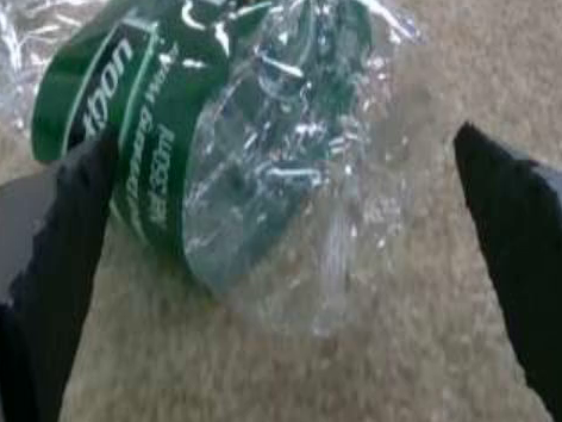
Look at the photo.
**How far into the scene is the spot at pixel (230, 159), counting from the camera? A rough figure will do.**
Roughly 12 centimetres from the viewpoint.

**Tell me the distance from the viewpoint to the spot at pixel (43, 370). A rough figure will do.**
About 8 centimetres from the camera.

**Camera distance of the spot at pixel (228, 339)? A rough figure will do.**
The depth is 14 centimetres.

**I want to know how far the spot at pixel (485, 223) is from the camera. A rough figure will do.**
12 centimetres.

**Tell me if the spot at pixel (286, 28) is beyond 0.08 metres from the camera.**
Yes

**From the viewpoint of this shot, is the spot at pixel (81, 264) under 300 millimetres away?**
Yes

